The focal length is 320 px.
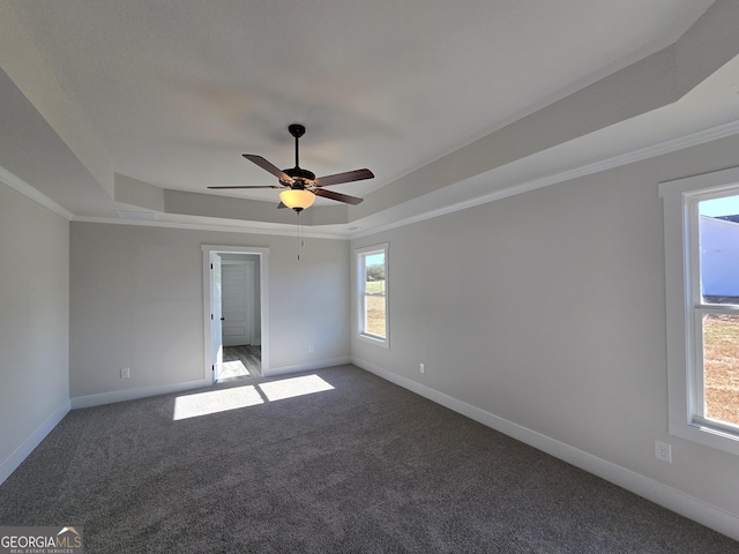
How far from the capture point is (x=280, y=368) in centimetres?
534

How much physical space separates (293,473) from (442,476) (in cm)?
119

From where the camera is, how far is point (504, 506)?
2.18m

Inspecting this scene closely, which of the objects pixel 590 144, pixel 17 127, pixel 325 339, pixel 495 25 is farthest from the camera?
pixel 325 339

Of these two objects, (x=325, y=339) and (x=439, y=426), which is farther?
(x=325, y=339)

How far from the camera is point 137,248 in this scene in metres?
4.32

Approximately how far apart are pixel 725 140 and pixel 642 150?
1.28ft

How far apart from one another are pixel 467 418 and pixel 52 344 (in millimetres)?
4612

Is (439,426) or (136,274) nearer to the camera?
(439,426)

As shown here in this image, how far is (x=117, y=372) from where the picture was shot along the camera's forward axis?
4184mm

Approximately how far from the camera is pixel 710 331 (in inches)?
80.4

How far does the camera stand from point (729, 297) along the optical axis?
1.98 meters

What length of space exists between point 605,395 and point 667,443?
0.43 m

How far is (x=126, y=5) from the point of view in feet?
4.43

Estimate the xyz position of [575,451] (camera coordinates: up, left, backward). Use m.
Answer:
(-1.45, -1.71, -2.64)

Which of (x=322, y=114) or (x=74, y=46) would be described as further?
(x=322, y=114)

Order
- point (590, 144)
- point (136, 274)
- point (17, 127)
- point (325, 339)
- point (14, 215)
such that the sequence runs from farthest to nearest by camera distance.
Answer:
point (325, 339) → point (136, 274) → point (14, 215) → point (590, 144) → point (17, 127)

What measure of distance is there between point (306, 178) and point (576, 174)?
2.19m

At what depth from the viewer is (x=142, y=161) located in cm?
305

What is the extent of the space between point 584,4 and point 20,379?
4704 millimetres

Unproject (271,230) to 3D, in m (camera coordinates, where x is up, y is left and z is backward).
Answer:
(0.76, 1.58, -5.18)

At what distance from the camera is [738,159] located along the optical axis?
188 centimetres

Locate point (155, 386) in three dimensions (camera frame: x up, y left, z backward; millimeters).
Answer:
(-1507, 2959, -4410)
